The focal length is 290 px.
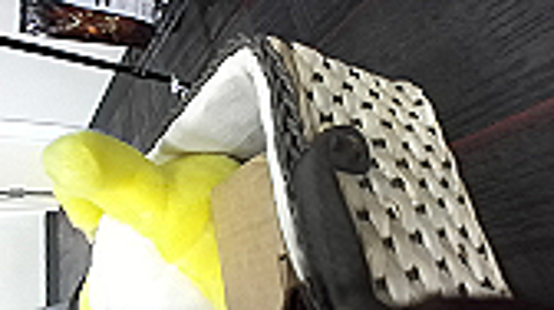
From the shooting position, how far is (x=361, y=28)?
87.4cm

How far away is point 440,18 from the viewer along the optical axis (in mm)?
718
